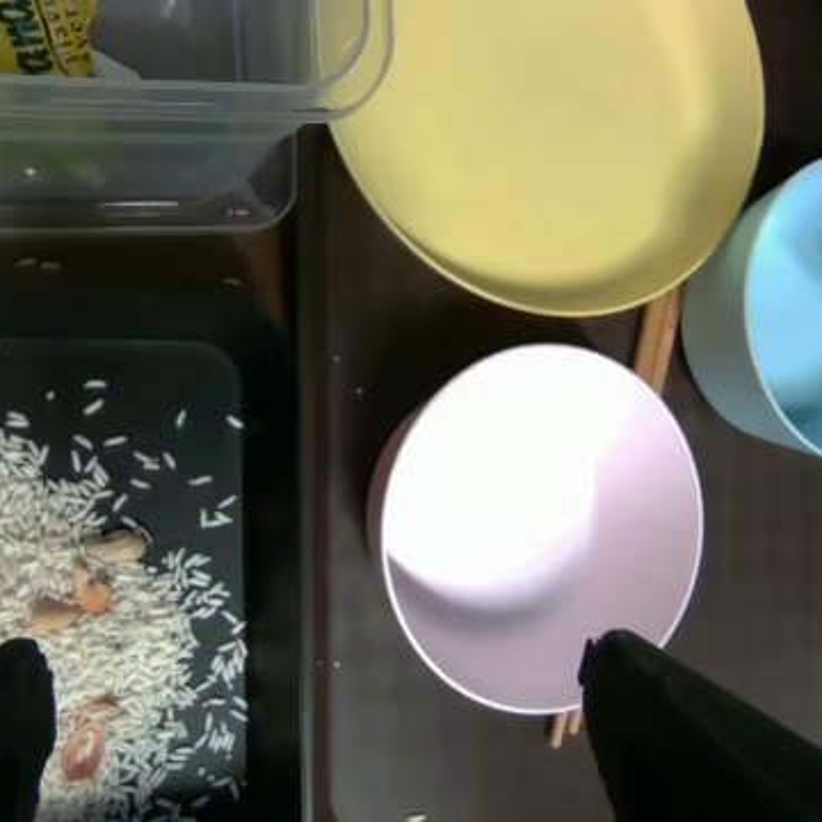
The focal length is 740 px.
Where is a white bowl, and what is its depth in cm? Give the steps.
Location: (537, 492)
Edge pixels: (403, 625), (675, 424)
Size in the image = sqrt((675 - 403)**2 + (625 - 424)**2) = 338 px
Physical size ~ 12.2 cm
Distance from the camera = focal length * physical size / size in the image = 740 * 12.2 / 338 = 26.7 cm
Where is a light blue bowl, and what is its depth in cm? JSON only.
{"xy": [820, 373], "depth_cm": 31.8}
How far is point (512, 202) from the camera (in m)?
0.29
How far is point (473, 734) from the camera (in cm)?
28.0
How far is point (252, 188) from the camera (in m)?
0.26
